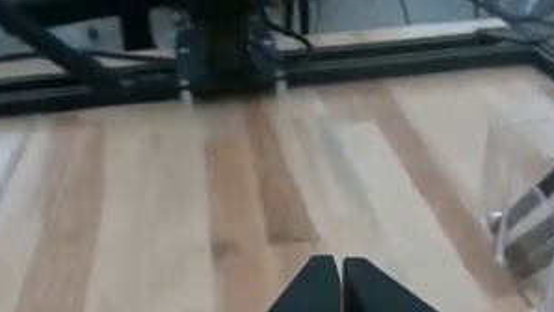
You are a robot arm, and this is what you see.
1. Estimate depth: the spot at pixel <32, 195>. In inches, please. Digits only.
20.5
2. Estimate depth: the spot at pixel <13, 305>. In inches, please. Digits only.
15.8
3. Estimate depth: the spot at pixel <170, 78>. In inches, please. Digits only.
26.8
